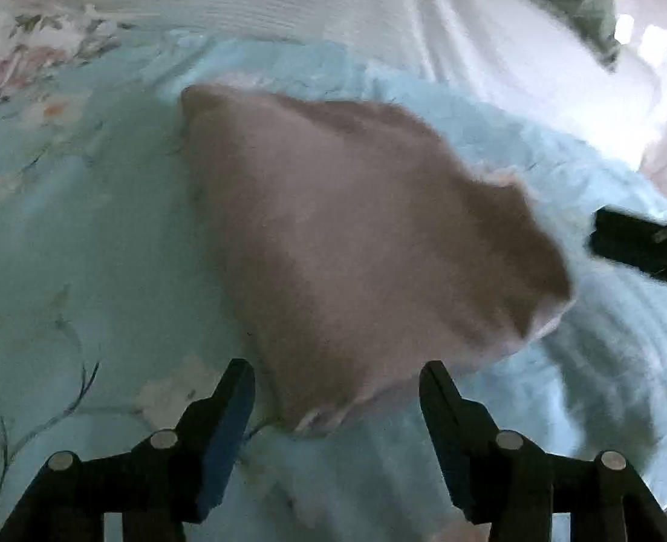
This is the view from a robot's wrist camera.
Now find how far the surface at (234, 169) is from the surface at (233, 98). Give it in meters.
0.103
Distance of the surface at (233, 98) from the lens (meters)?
0.287
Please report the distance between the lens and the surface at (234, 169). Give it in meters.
0.229
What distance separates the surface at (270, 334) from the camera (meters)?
0.167
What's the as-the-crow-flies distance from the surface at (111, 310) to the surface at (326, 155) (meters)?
0.182
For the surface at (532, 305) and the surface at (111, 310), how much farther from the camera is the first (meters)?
0.037
